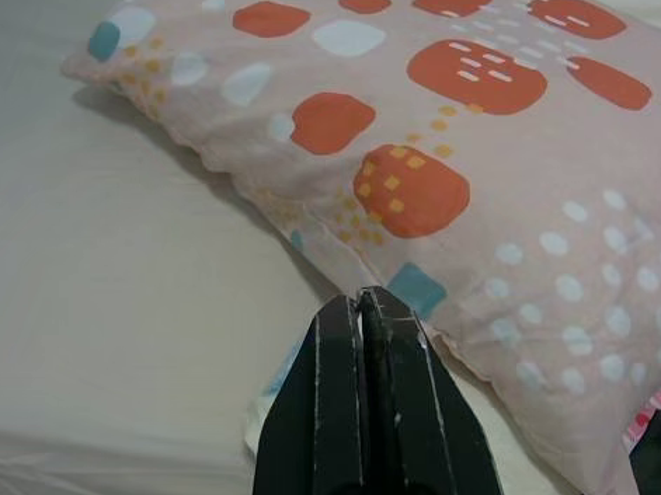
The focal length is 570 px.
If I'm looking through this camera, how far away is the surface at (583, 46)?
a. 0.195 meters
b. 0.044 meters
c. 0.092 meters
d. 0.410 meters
d
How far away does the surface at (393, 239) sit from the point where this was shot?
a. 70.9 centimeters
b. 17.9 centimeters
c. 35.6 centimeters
c
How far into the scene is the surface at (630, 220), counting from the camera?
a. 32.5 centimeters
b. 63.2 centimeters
a
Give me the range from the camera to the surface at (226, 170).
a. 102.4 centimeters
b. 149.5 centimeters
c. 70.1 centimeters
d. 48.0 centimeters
d
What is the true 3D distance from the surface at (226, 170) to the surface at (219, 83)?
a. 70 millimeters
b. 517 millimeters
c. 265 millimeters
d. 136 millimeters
a
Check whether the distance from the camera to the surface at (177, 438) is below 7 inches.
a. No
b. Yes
a
